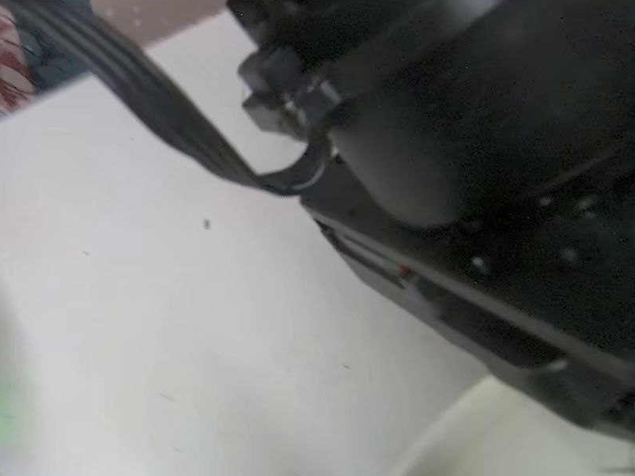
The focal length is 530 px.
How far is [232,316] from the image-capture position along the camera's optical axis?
395 millimetres

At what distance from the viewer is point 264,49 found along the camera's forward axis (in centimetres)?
9.5

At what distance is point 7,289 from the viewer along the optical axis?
1.198 feet

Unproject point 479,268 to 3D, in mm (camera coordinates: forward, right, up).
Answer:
(104, 25, -5)

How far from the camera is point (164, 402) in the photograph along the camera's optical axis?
1.142ft

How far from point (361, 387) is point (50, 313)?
227 millimetres

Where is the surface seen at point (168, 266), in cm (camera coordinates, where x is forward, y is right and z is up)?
(40.7, -11.6, -2.1)

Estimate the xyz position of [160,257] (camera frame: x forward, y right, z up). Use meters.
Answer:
(0.411, -0.124, -0.015)

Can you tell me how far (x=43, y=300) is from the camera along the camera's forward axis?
1.207 feet

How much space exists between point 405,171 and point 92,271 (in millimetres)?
346

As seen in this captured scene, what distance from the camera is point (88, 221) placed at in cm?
41.5

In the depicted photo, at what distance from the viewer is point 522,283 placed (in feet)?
0.32

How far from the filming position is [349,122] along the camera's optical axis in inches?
3.83

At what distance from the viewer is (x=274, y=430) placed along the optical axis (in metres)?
0.36

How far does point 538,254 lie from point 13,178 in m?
0.45

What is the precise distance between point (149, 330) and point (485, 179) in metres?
0.32

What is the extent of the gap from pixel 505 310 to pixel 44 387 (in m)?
0.33
